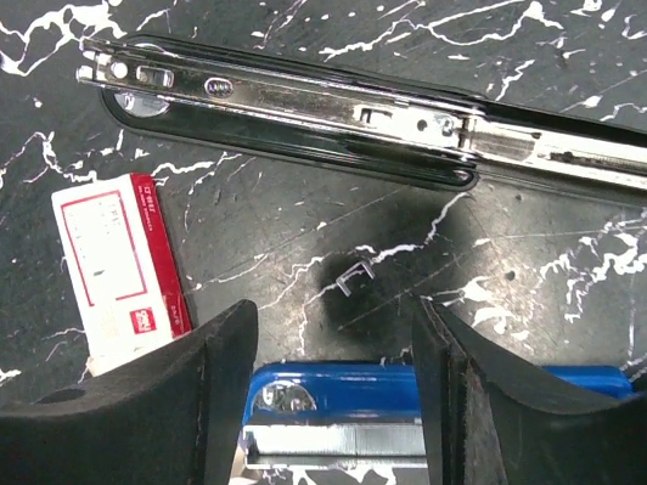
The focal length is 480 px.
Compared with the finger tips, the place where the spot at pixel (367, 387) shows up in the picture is lower.
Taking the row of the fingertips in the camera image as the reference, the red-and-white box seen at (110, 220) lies above it.
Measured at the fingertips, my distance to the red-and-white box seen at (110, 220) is 4.1 in.
